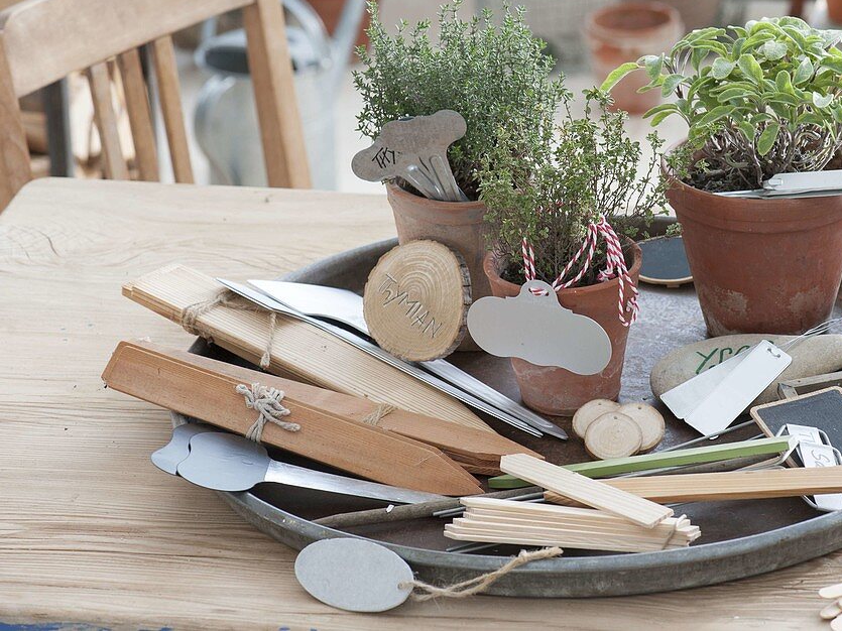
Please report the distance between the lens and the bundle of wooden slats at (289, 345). 4.2 ft
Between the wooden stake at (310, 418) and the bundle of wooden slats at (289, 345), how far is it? 0.3 ft
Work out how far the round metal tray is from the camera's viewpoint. 3.8 ft
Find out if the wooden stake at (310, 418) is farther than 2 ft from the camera yes
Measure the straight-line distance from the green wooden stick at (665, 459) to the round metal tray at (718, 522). 0.2 ft
